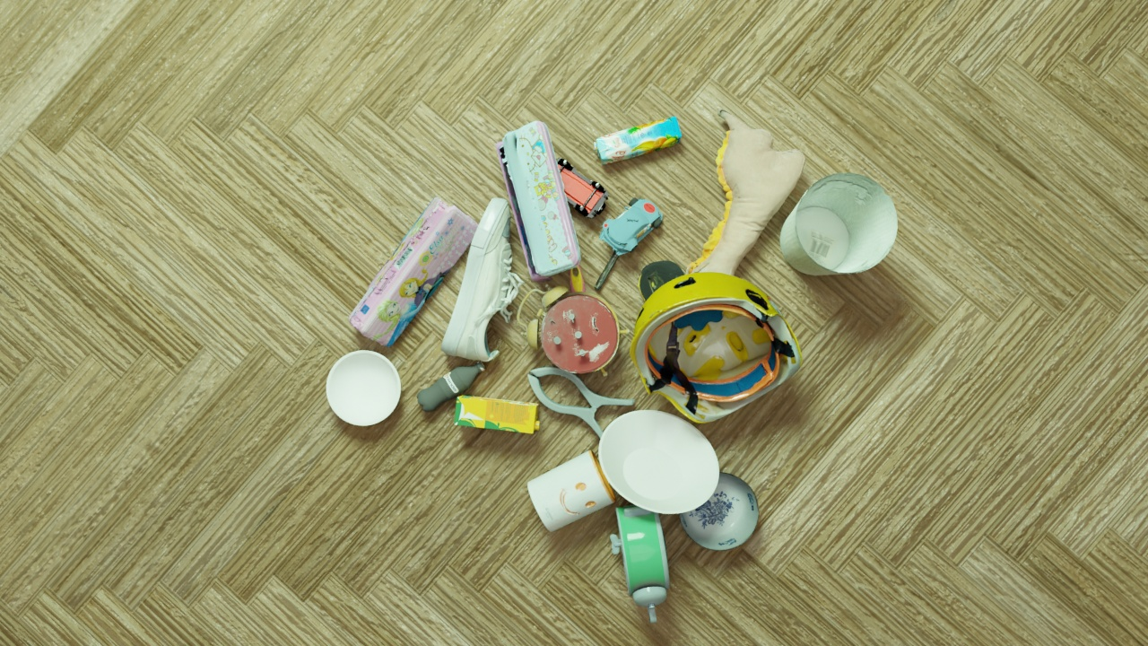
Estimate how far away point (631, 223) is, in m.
1.193
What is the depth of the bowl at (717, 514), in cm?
120.1
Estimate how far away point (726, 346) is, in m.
1.071
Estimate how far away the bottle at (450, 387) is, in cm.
122.5
